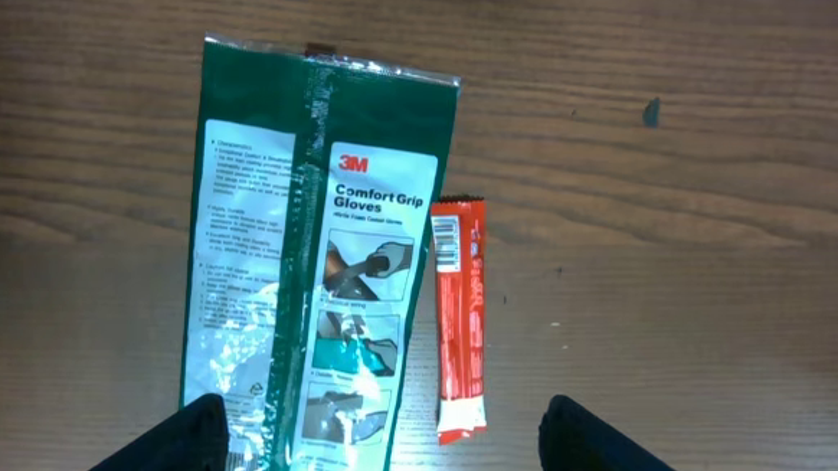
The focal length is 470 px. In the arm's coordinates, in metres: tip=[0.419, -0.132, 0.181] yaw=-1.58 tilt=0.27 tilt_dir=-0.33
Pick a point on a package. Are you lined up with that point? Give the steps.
Package: at (305, 270)
Spot straight below the gripper: (353, 254)
Error right in the picture ≈ -0.027 m
Error up in the picture ≈ -0.009 m
Picture right, in the arm's axes = (cos(yaw), sin(yaw)) = (cos(-1.58), sin(-1.58)) = (-0.009, -1.000)
Picture up, in the arm's axes = (-sin(yaw), cos(yaw)) = (1.000, -0.009)
Move = error right * picture right + error up * picture up = -0.027 * (-0.009, -1.000) + (-0.009) * (1.000, -0.009) = (-0.009, 0.027) m
Goal = tip + move = (0.419, -0.132) + (-0.009, 0.027) = (0.410, -0.105) m
Length of the move = sqrt((-0.009)^2 + 0.027^2) = 0.028 m
Lined up (within 0.02 m)? 0.028 >= 0.02, so no
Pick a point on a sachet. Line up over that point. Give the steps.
Sachet: at (460, 313)
Spot straight below the gripper: (353, 254)
Error right in the picture ≈ 0.064 m
Error up in the picture ≈ -0.039 m
Picture right, in the arm's axes = (cos(yaw), sin(yaw)) = (cos(-1.58), sin(-1.58)) = (-0.009, -1.000)
Picture up, in the arm's axes = (-sin(yaw), cos(yaw)) = (1.000, -0.009)
Move = error right * picture right + error up * picture up = 0.064 * (-0.009, -1.000) + (-0.039) * (1.000, -0.009) = (-0.040, -0.064) m
Goal = tip + move = (0.419, -0.132) + (-0.040, -0.064) = (0.379, -0.196) m
Length of the move = sqrt((-0.040)^2 + (-0.064)^2) = 0.075 m
Lined up to begin with (within 0.02 m)? 0.075 >= 0.02, so no
